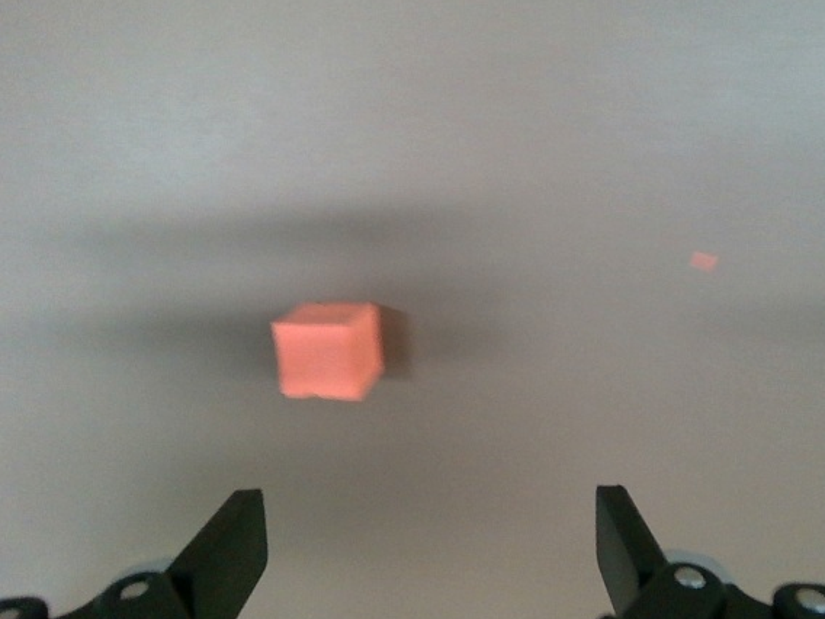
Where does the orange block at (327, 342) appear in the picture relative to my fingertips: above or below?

In the picture, the orange block at (327, 342) is above the fingertips.

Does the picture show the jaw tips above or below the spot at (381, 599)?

The jaw tips appear above the spot at (381, 599) in the picture.

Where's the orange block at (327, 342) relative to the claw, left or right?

Left, judging by the image.

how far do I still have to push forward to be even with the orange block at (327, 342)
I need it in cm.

About 23.6 centimeters along the axis.

